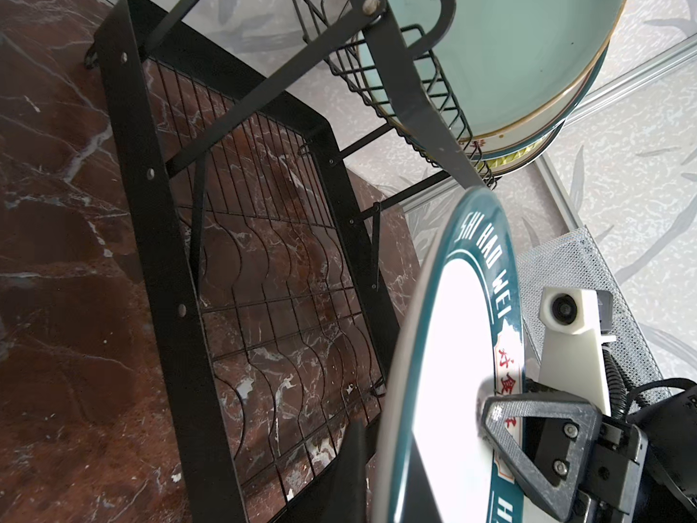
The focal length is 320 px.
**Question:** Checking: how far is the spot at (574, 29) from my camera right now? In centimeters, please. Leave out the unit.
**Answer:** 21.0

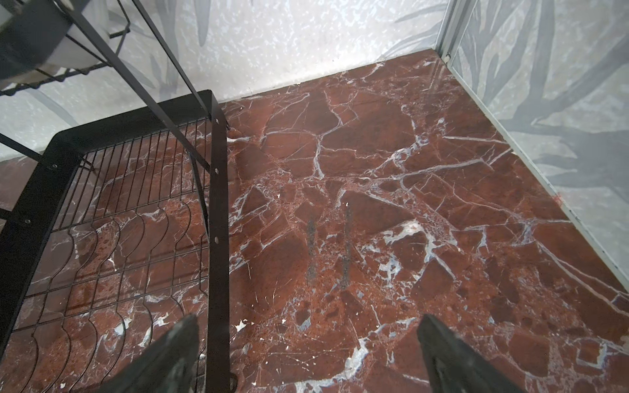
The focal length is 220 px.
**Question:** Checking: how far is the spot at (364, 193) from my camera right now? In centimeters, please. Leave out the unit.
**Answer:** 31.9

